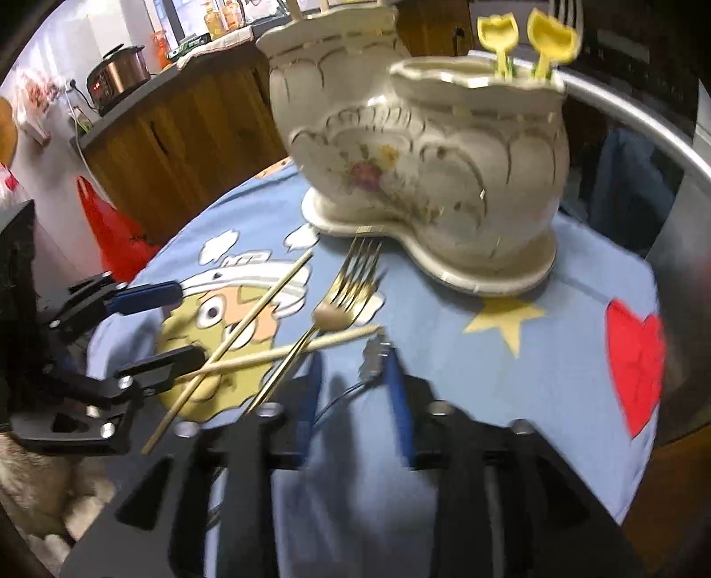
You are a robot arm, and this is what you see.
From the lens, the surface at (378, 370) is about 0.132 m away.
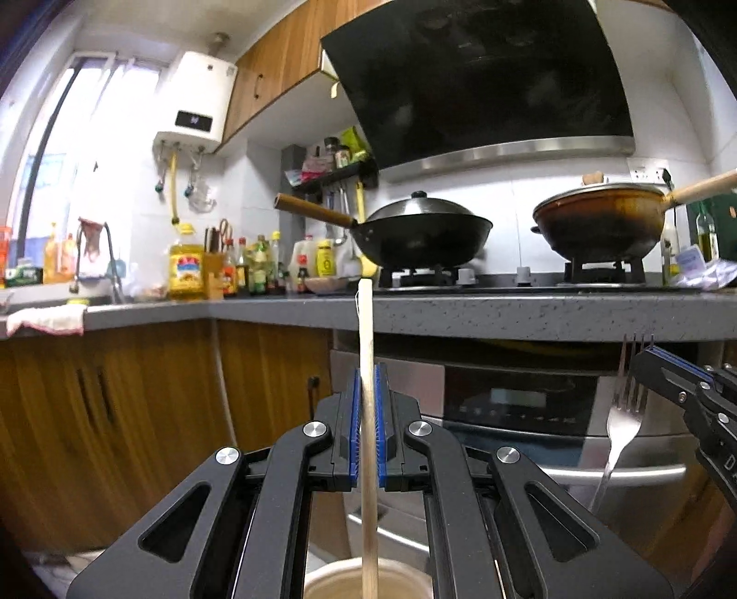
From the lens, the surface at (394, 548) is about 0.351 m away.
